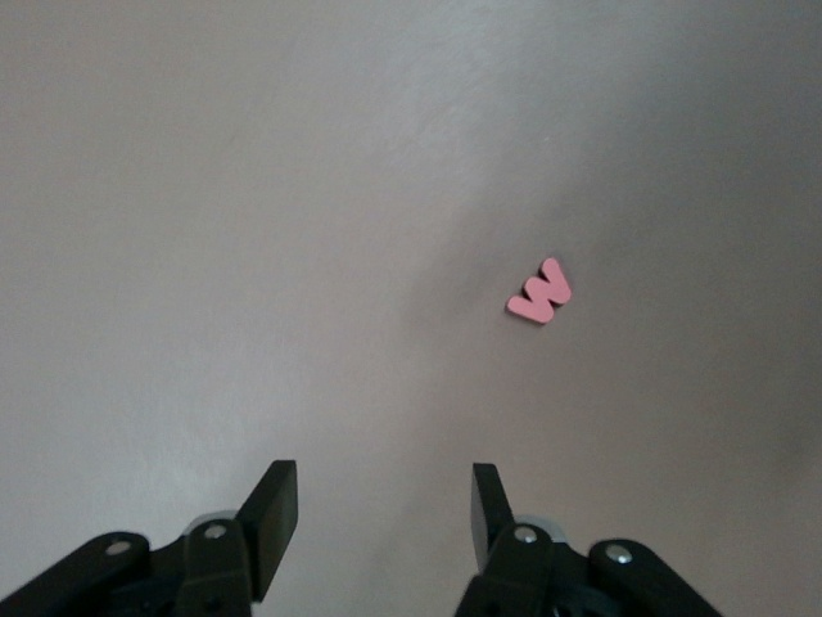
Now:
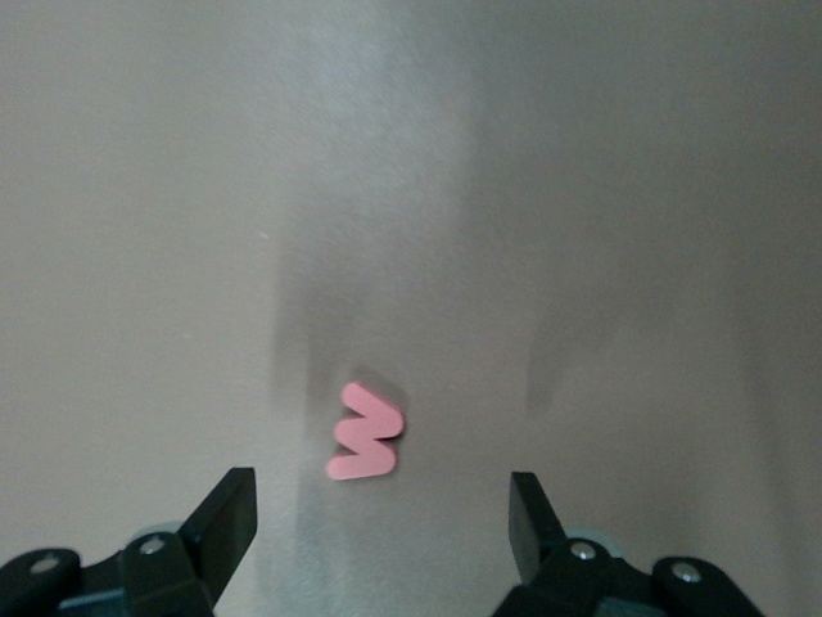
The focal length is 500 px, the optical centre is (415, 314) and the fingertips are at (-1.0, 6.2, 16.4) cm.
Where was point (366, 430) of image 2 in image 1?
[545, 290]
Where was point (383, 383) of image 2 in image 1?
[566, 267]
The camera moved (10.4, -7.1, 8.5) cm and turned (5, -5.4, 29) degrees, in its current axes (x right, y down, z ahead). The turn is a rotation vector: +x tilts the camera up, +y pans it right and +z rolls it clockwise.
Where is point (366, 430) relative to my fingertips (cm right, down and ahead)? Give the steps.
In image 1: (545, 290)
Lens distortion: small
Corrected for the turn = (545, 290) rotated by (-5, 5.4, -29) degrees = (576, 259)
Parallax in x = 576 - 366 = 210 px
Pixels from centre = 576 - 415 = 161 px
Depth = (focal length × move right - pixels from centre × move ahead) / parallax = (500 × 10.4 - 161 × 8.5) / 210 = (5200 - 1368.5) / 210 = 3831.5 / 210 = 18.2 cm
Right of the camera = (x - centre x) × depth / focal length = (366 - 415) × 18.2 / 500 = -1.8 cm
Down from the camera = (y - centre y) × depth / focal length = (430 - 314) × 18.2 / 500 = 4.2 cm
Offset = (right, down, depth) - fingertips = (-1.8, 4.2, 18.2) - (-1.0, 6.2, 16.4) = (-0.8, -2.0, 1.8) cm
Would closing now pinch that exact spot? no
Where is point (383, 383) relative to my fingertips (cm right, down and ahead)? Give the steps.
In image 1: (566, 267)
Lens distortion: small
Corrected for the turn = (566, 267) rotated by (-5, 5.4, -29) degrees = (583, 228)
Parallax in x = 583 - 383 = 200 px
Pixels from centre = 583 - 415 = 168 px
Depth = (focal length × move right - pixels from centre × move ahead) / parallax = (500 × 10.4 - 168 × 8.5) / 200 = (5200 - 1428) / 200 = 3772 / 200 = 18.9 cm
Right of the camera = (x - centre x) × depth / focal length = (383 - 415) × 18.9 / 500 = -1.2 cm
Down from the camera = (y - centre y) × depth / focal length = (383 - 314) × 18.9 / 500 = 2.6 cm
Offset = (right, down, depth) - fingertips = (-1.2, 2.6, 18.9) - (-1.0, 6.2, 16.4) = (-0.2, -3.6, 2.5) cm
Would closing now pinch that exact spot? no
